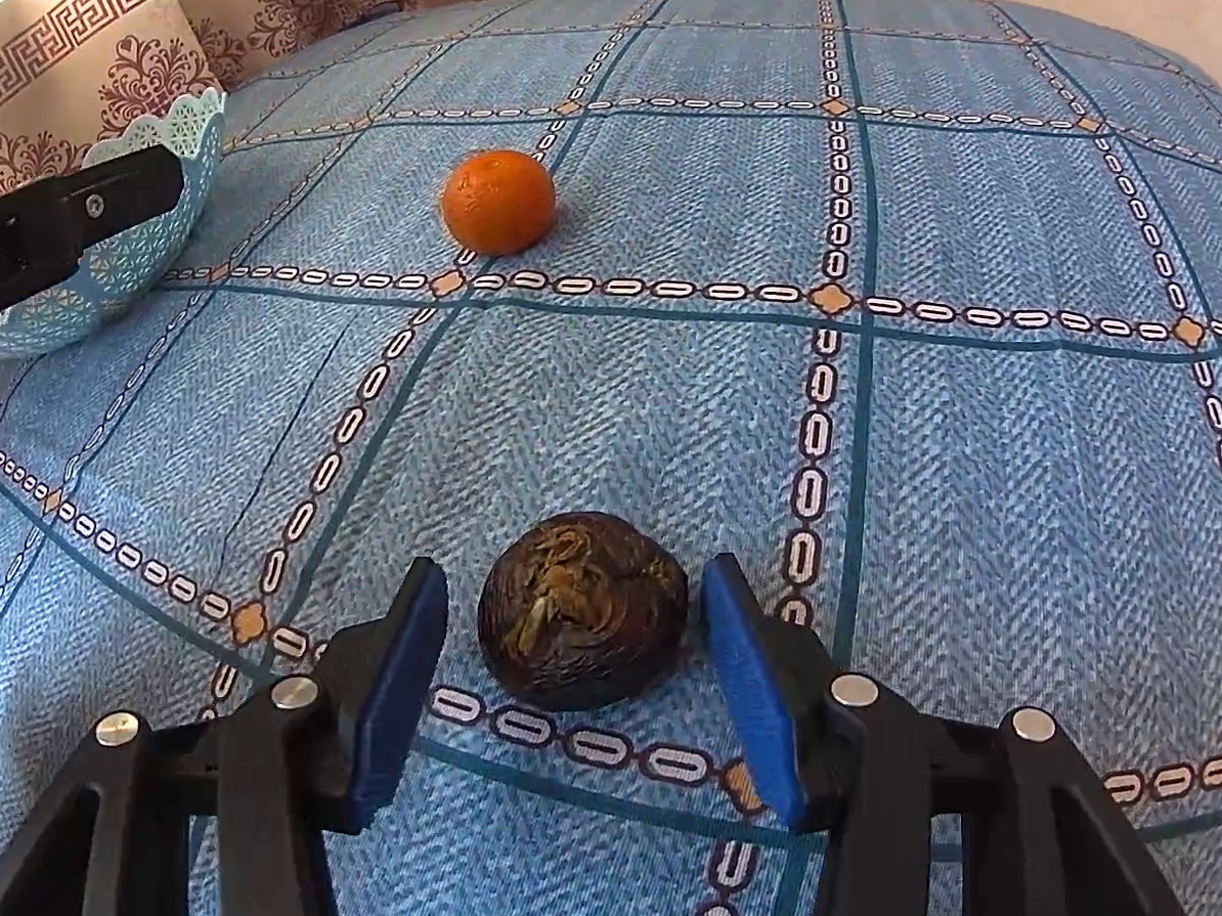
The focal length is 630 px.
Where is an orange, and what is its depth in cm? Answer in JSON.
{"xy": [503, 193], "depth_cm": 19.7}
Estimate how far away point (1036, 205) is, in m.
0.174
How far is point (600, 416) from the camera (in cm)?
16.3
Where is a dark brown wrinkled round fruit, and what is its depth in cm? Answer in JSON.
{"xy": [581, 609], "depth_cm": 10.9}
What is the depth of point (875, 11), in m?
0.330
